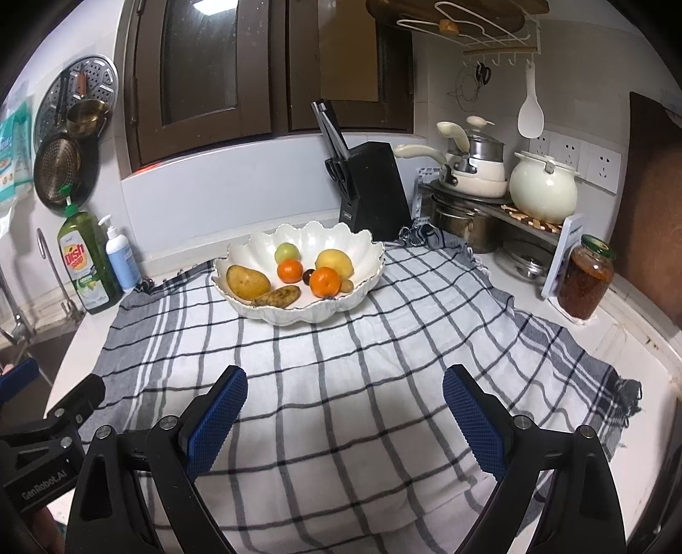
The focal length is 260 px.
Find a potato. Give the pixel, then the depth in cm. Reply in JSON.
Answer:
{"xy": [247, 281], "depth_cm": 39.0}

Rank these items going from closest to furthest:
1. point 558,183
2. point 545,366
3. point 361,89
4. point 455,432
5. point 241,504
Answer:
point 241,504 → point 455,432 → point 545,366 → point 558,183 → point 361,89

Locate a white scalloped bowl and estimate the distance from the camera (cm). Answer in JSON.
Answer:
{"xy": [366, 256], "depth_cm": 46.6}

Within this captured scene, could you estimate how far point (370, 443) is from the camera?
0.23m

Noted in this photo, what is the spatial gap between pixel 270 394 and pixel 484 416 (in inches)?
10.19

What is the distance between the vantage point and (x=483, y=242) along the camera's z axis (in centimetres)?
54.7

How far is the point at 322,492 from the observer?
7.37 inches

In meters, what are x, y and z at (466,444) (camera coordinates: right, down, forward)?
(0.124, 0.155, 0.217)

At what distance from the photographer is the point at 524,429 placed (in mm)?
60

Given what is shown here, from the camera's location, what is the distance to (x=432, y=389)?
280mm

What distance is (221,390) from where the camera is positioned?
0.09 meters

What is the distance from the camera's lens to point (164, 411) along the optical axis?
0.24 metres

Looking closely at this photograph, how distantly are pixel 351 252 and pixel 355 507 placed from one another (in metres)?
0.42

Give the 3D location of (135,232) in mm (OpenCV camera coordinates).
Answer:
(-492, -142, 461)

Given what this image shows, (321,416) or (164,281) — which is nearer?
(321,416)

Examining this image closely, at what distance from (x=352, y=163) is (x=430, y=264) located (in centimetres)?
25.6

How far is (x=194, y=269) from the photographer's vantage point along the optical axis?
0.49 m

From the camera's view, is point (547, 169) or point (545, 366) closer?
point (545, 366)

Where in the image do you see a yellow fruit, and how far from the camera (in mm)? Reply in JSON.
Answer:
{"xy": [335, 263], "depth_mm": 429}

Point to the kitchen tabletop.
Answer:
(630, 341)

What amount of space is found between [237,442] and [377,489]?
0.484 feet
